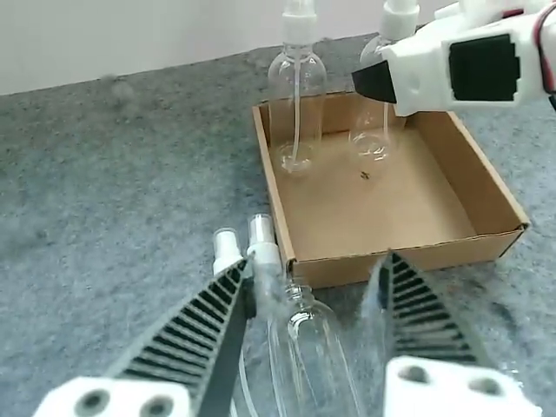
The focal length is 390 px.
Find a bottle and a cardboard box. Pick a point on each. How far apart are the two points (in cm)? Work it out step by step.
Bottle: at (296, 71), depth ≈ 25.7 cm
Cardboard box: at (440, 208), depth ≈ 30.0 cm
Offset across the image ≈ 14.3 cm
Depth offset = 30.0 - 25.7 = 4.3 cm
Total distance = √(offset across the image² + depth offset²) = √(14.3² + 4.3²) = 14.9 cm
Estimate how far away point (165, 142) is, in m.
0.351
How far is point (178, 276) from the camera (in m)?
0.267
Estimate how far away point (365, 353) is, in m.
0.234
